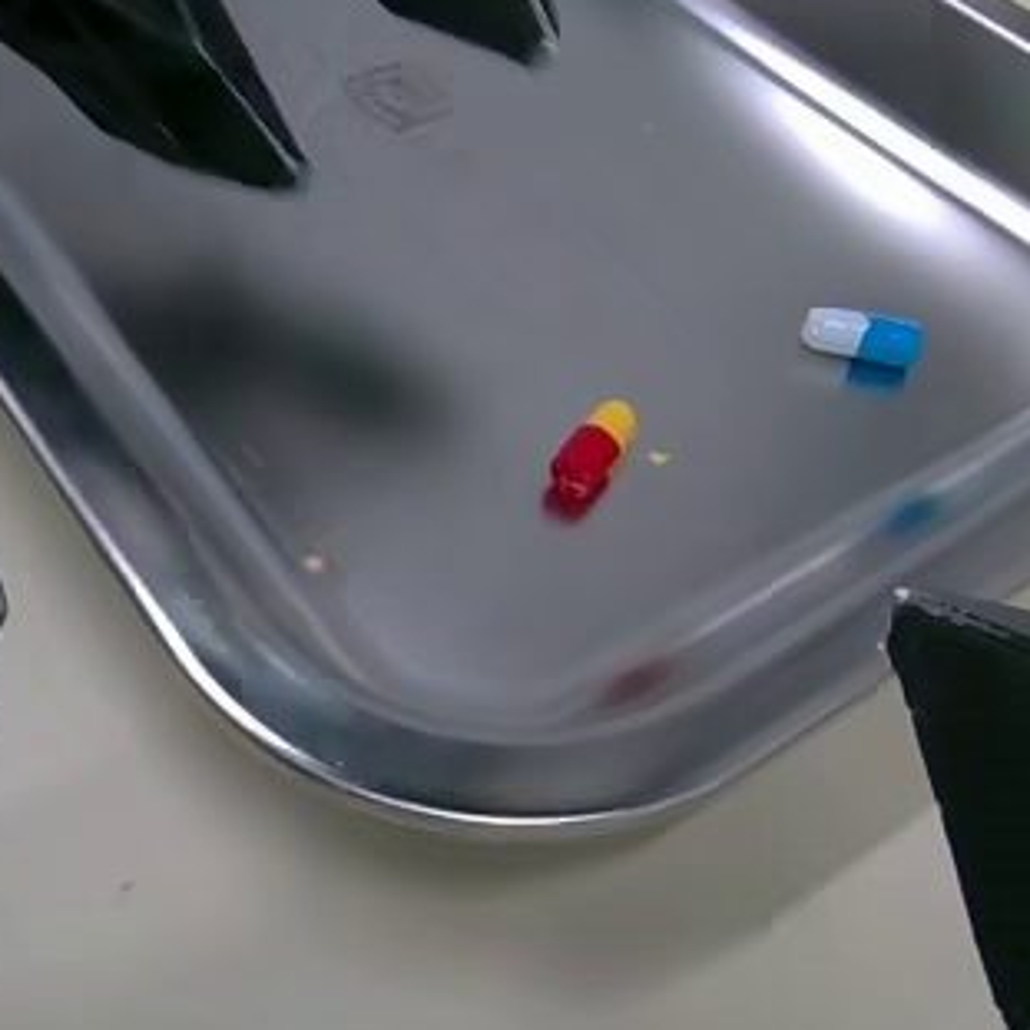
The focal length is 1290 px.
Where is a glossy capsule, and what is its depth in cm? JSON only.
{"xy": [587, 462], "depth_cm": 19.5}
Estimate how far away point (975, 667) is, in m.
0.091
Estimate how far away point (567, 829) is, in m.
0.138
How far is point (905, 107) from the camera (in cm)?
26.2
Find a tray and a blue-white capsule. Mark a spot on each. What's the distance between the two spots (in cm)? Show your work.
Tray: pixel (299, 402), depth ≈ 20.6 cm
Blue-white capsule: pixel (882, 339), depth ≈ 21.7 cm
Difference in the image plane ≈ 9.9 cm
Depth difference = 21.7 - 20.6 = 1.1 cm
Distance = √(difference in the image plane² + depth difference²) = √(9.9² + 1.1²) = 10.0 cm
